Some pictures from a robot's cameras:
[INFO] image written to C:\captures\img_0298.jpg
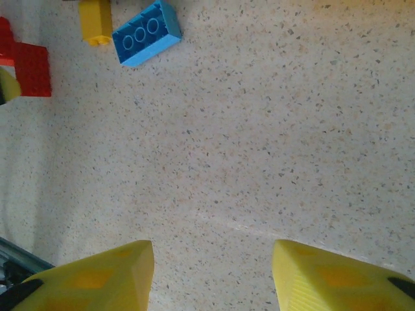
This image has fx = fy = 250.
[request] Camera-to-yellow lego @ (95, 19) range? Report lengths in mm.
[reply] 261
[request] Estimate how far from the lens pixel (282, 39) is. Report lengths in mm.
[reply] 197
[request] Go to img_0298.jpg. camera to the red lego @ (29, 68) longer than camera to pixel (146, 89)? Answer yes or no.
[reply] Yes.
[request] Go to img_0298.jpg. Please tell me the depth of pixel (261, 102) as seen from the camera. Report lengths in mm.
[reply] 214
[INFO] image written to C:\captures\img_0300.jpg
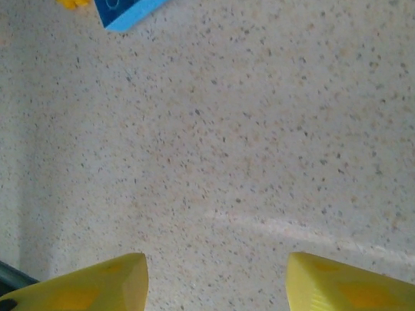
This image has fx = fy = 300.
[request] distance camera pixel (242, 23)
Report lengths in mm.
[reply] 197
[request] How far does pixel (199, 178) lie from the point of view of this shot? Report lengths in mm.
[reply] 244
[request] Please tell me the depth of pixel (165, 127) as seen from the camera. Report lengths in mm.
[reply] 249
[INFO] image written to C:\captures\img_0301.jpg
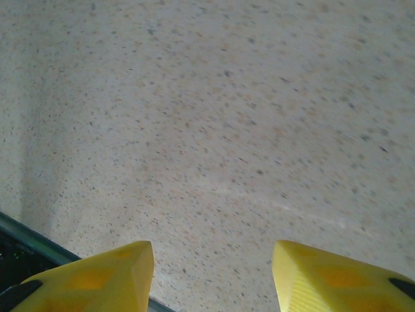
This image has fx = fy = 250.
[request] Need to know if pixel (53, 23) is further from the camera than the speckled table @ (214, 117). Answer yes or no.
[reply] Yes.
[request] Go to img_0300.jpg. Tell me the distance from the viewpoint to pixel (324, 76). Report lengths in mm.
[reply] 180
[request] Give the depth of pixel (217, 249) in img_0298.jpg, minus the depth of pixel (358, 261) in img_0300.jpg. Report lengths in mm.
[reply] 67
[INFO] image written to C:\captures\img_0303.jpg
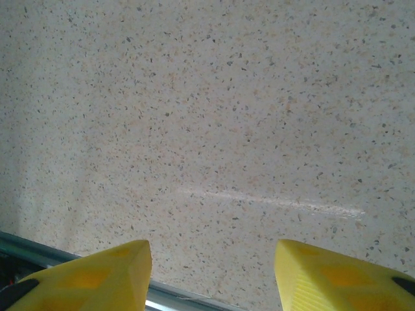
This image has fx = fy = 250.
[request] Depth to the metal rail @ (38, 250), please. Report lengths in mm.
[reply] 380
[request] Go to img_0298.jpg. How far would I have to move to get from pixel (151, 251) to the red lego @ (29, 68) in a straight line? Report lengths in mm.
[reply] 337
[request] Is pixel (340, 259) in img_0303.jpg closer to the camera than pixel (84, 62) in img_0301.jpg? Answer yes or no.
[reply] Yes.
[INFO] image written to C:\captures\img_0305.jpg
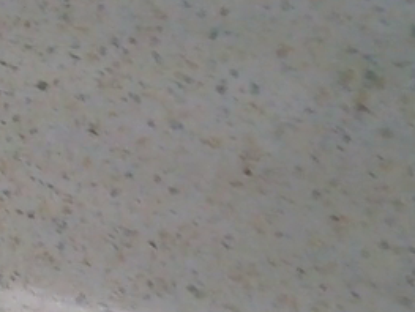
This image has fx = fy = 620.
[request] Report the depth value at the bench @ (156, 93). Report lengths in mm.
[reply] 206
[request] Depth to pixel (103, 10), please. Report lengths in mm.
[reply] 207
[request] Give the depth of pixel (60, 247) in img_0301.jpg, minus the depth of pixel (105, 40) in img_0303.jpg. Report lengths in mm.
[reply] 130
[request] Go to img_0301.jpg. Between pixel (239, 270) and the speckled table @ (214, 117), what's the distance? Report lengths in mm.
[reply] 136
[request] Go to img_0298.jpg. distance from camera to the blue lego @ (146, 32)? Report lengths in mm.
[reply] 228
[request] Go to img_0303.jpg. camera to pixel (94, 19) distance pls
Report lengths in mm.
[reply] 232
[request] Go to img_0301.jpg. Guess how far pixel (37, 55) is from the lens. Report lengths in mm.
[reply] 265
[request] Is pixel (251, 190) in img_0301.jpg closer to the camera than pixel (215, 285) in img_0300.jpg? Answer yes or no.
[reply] Yes.
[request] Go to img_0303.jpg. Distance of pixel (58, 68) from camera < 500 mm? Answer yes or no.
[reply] Yes.
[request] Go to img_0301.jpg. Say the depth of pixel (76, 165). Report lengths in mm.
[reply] 288
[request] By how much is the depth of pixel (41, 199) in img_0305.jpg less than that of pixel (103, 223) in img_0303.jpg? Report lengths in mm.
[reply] 82
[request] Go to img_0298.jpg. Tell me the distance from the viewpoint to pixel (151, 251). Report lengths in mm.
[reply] 90
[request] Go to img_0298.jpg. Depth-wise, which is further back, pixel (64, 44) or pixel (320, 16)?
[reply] pixel (64, 44)
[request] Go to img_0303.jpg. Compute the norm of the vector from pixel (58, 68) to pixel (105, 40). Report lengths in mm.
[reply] 73
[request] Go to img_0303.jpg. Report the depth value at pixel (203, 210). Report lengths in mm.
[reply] 238
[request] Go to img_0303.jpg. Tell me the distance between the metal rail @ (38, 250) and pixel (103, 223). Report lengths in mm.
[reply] 167
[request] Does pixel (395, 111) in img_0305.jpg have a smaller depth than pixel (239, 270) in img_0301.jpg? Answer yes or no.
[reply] Yes.
